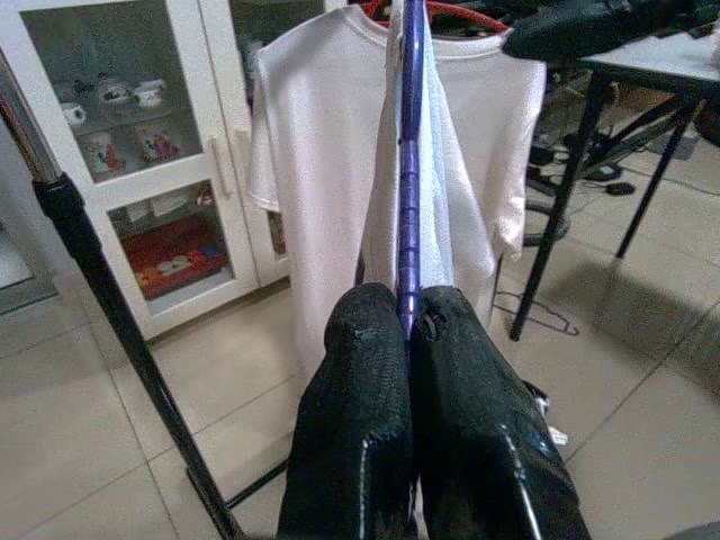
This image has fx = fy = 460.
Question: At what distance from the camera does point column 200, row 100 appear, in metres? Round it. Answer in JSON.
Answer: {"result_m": 0.96}

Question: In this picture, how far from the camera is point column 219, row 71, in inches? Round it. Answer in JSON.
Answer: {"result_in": 38}

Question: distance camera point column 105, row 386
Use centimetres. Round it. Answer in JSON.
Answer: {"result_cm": 111}

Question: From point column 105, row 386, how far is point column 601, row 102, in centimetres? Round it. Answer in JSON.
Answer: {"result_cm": 124}

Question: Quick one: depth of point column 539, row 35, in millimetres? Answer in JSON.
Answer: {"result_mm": 247}

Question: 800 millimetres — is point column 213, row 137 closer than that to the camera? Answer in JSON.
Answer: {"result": false}

